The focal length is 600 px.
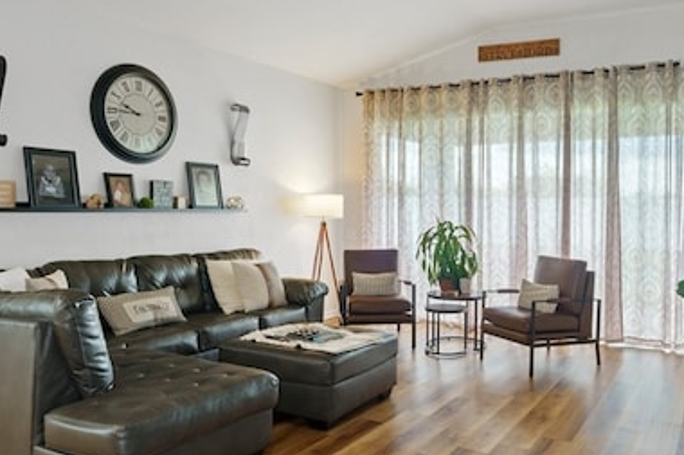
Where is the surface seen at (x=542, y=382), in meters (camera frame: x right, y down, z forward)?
(1.48, 1.14, 4.32)

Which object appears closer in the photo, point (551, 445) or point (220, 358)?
point (551, 445)

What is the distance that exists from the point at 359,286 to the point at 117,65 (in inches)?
109

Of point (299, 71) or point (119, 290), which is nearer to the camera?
point (119, 290)

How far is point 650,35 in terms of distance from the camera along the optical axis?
5.29 metres

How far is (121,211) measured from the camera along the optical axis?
4.87m

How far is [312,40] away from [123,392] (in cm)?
395

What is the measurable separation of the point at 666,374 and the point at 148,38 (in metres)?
4.91

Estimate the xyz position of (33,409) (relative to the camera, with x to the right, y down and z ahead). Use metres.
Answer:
(-1.25, 0.75, 2.68)

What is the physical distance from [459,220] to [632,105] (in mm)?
2039

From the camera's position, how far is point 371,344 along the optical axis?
12.6ft

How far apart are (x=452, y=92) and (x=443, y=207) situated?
123 centimetres

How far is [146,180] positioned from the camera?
5.13 m

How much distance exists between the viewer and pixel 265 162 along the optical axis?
6.23 meters

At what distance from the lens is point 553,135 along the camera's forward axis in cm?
571

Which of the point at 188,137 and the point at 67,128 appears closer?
the point at 67,128

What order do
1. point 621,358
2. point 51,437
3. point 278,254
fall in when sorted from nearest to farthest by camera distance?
1. point 51,437
2. point 621,358
3. point 278,254

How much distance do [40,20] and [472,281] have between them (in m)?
4.20

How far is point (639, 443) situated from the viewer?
3.15 metres

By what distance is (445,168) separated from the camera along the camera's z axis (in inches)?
251

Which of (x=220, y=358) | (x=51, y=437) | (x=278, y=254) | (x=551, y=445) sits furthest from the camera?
(x=278, y=254)

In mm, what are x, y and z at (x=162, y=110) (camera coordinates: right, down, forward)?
(-1462, -978, 5226)

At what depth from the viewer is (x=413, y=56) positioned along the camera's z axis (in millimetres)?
6545
